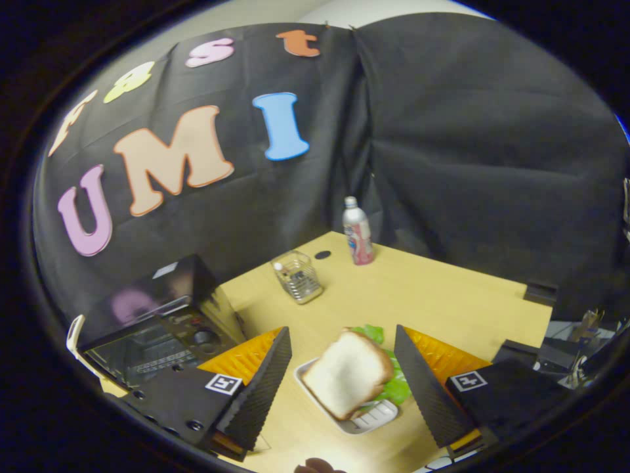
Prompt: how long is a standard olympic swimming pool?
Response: 50 metres

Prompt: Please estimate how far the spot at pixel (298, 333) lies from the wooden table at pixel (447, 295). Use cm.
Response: Roughly 31 centimetres in a straight line.

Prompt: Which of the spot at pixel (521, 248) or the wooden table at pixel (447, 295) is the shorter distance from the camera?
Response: Closer: the wooden table at pixel (447, 295)

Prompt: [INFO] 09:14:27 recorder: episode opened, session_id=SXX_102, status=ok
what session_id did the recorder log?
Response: SXX_102

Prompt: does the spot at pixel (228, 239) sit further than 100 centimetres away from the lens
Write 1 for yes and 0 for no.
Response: 0

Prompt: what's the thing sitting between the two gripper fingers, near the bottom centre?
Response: It's a sandwich made with white bread and green leaves, sitting on a light-coloured dish.

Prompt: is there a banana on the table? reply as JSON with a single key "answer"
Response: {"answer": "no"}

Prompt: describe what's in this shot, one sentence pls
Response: A fisheye view past two gripper fingers shows a light wood-look table with a sandwich on a dish, a clear container, a bottle and a dark appliance, in front of black curtains with colourful letters on them.

